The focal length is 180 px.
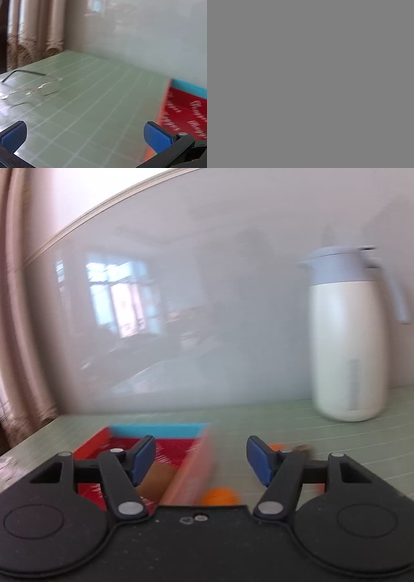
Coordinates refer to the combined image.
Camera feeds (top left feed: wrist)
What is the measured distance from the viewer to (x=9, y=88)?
31.4cm

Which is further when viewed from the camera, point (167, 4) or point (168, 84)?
point (167, 4)

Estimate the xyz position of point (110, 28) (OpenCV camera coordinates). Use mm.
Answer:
(27, -188, 594)

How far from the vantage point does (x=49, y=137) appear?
0.741 ft

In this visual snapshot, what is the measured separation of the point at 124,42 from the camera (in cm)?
59.0

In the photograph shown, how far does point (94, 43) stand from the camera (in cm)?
63.5

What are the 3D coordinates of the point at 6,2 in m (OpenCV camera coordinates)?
(-0.385, -0.328, 0.591)

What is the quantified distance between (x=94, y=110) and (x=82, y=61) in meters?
0.256

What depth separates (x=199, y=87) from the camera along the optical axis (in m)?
0.338

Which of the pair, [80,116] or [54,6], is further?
[54,6]

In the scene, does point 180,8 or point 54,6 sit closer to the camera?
point 180,8

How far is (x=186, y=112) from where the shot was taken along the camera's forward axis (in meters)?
0.344

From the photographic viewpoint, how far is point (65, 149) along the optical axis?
0.212 metres

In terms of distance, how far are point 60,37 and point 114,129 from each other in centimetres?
46.5

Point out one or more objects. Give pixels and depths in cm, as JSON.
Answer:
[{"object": "tray", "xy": [189, 113], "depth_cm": 34.2}, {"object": "table", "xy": [86, 86], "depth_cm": 38.3}]

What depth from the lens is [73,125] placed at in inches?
10.20

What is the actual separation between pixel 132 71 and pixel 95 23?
23.2cm

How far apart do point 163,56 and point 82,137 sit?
413 mm
